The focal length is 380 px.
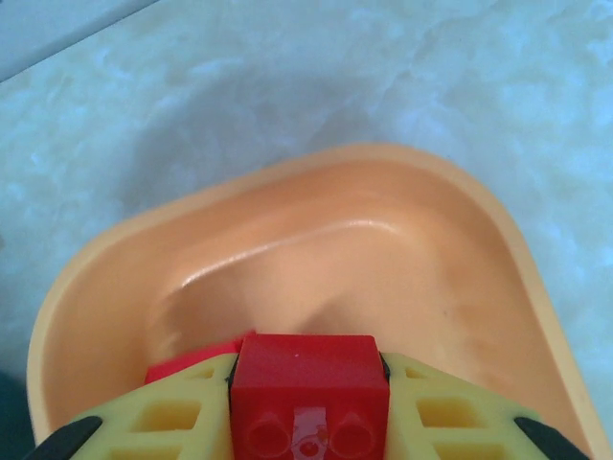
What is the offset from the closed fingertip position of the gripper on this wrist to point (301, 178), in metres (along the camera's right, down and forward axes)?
(-0.002, -0.054, 0.032)

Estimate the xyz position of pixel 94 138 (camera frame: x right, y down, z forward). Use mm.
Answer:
(-114, -51, 200)

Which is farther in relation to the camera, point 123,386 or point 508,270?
point 123,386

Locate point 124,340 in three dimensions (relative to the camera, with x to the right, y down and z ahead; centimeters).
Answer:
(-7.6, 4.4, 15.6)

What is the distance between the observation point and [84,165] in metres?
0.199

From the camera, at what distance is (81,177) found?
7.81 inches

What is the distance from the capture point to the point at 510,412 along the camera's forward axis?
2.52 inches

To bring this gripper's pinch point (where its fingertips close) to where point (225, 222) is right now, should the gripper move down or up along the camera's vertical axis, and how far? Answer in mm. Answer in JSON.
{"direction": "up", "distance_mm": 40}

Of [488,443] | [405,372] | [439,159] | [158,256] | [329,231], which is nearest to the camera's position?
[488,443]

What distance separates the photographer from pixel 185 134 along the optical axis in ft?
0.644

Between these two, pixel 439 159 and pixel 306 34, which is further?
pixel 306 34

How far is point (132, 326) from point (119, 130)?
10.5 centimetres

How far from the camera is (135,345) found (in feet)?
0.534

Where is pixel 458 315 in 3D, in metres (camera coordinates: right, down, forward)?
(0.068, 0.037, 0.168)

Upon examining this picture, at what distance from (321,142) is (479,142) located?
7.7 centimetres

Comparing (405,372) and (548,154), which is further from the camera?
(548,154)

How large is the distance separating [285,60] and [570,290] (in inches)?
7.00

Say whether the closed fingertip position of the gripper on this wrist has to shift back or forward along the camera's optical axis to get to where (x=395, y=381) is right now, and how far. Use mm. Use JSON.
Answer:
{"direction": "back", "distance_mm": 19}

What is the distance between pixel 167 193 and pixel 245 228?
63mm

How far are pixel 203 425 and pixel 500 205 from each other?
10.1 centimetres

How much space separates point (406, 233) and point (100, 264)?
0.125 meters

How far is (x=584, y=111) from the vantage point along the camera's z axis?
18.0cm

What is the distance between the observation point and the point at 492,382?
161mm

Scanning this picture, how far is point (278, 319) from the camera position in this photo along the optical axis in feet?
0.580

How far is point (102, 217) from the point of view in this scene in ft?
0.640

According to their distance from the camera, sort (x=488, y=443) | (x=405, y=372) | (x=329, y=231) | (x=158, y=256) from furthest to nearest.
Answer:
1. (x=329, y=231)
2. (x=158, y=256)
3. (x=405, y=372)
4. (x=488, y=443)

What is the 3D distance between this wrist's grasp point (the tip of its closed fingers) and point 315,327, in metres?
0.082
